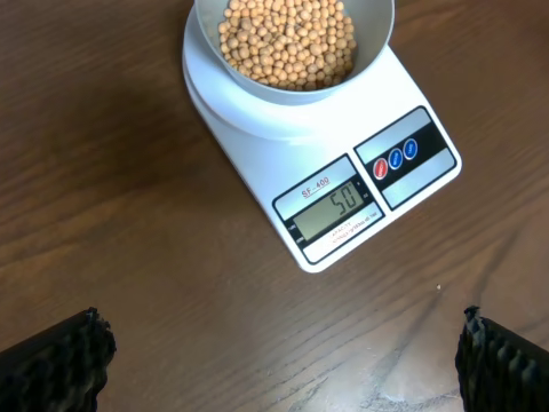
Q: how to center the jaws on the bowl at (x=370, y=41)? left or right, up or down, how much
I need it in cm.
A: Right 5.4 centimeters, up 6.2 centimeters.
Q: how far do the fingers have to go forward to get to the scale at (x=342, y=159)
I need it in cm.
A: About 19.0 centimeters.
Q: Distance of the bowl at (x=370, y=41) from the lens, in cm?
A: About 24.1 centimeters.
Q: lateral delta fingertips to the scale at (x=342, y=159)
I need it in cm.
A: Right 4.0 centimeters.
